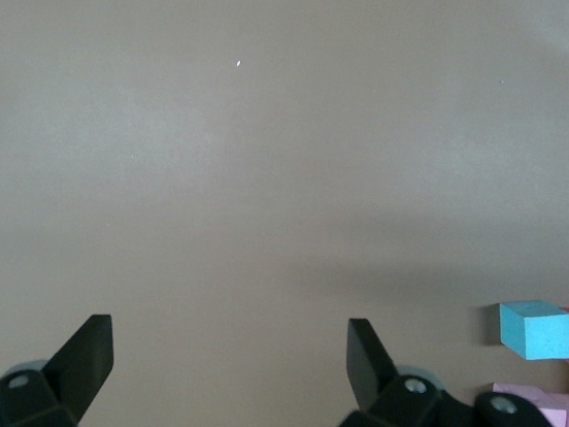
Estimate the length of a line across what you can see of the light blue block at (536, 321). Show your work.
Real size ≈ 8.2 cm
Endpoints: (536, 300), (536, 359)
Apparent size = 359 - 300 = 59 px
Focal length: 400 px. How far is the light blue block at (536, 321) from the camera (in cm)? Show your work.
Distance from the camera = focal length · real size / apparent size = 400 · 8.2 / 59 = 55.6 cm
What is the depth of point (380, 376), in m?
0.12
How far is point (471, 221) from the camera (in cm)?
57.8
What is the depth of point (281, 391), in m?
0.60
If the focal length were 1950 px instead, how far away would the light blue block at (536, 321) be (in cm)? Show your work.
Distance from the camera = focal length · real size / apparent size = 1950 · 8.2 / 59 = 271.0 cm
